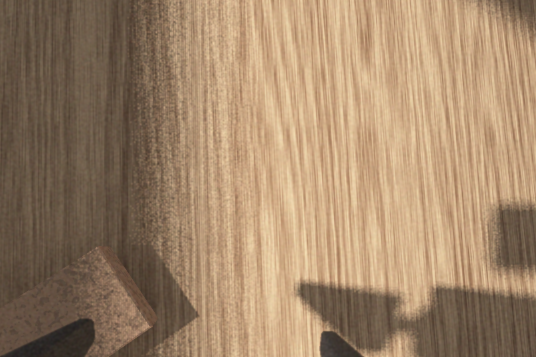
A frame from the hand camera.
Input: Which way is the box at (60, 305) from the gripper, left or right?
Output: left
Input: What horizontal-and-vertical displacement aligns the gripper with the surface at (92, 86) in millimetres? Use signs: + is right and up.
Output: -70, 75
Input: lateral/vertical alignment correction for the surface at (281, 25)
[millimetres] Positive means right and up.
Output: 27, 109
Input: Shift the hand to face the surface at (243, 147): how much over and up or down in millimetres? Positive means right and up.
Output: 7, 45
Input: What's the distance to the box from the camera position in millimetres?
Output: 146
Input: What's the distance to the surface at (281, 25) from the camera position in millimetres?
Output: 192
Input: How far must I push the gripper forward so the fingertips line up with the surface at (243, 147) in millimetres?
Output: 106
